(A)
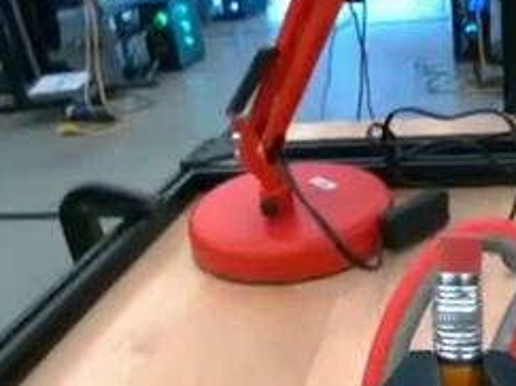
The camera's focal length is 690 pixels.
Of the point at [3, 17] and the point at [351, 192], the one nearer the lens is the point at [351, 192].
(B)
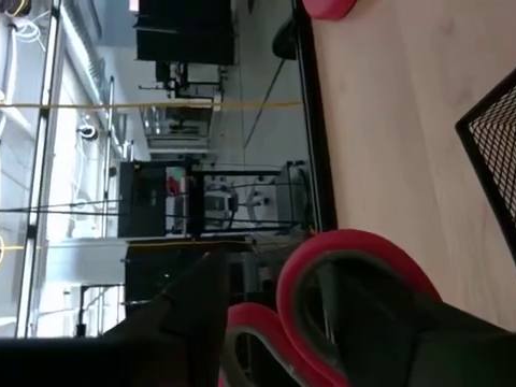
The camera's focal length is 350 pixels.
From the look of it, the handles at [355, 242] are 87 mm from the camera.
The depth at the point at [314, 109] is 433 mm.
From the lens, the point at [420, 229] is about 261 mm away.
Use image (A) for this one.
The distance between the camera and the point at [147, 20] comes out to 4343 mm.
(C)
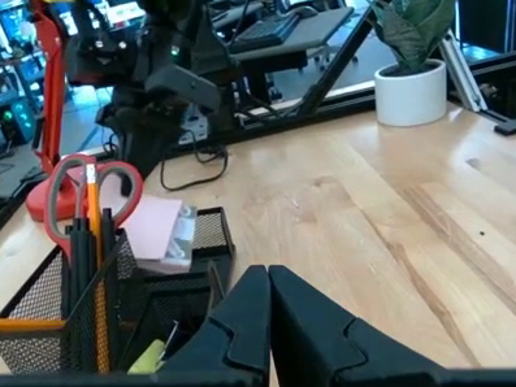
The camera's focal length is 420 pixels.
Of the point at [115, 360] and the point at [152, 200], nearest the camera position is the point at [115, 360].
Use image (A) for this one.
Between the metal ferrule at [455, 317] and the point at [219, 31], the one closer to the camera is the metal ferrule at [455, 317].
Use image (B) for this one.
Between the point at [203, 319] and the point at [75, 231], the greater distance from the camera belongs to the point at [75, 231].
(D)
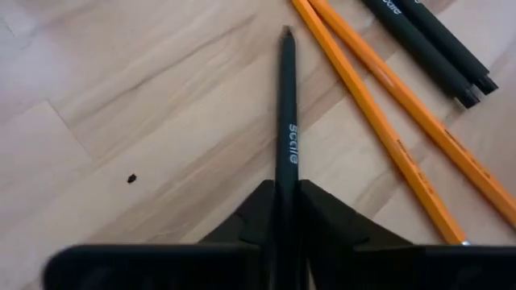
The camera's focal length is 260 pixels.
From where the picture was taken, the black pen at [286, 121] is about 90 mm away.
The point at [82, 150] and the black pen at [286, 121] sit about 68 mm from each other.
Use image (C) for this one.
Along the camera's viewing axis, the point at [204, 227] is 423 mm out.
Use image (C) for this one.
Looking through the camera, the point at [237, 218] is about 487 mm away.
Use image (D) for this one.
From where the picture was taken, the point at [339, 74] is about 98 mm away.
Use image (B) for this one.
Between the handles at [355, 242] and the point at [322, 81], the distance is 383 mm.
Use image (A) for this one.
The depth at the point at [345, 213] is 457 mm.
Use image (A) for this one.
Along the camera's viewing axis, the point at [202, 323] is 412 mm out.
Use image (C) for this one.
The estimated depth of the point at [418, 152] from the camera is 547 mm.
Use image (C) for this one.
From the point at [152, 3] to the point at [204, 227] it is 211 mm.
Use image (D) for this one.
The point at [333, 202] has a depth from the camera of 77 mm.
